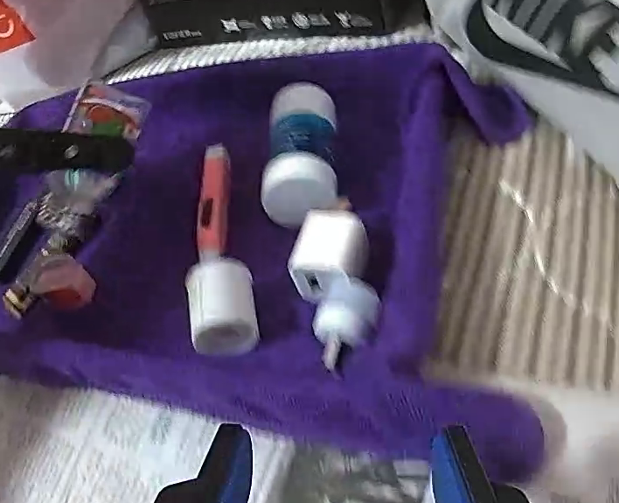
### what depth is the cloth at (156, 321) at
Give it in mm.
Around 257 millimeters.

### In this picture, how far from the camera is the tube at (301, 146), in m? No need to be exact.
Around 0.26 meters.

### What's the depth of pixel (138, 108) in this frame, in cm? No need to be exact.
Around 27 centimeters.

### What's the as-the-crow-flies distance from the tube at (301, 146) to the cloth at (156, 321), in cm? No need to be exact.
Around 11 centimeters.

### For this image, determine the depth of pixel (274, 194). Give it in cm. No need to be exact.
Around 25 centimeters.

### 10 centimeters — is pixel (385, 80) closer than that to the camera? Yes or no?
No.

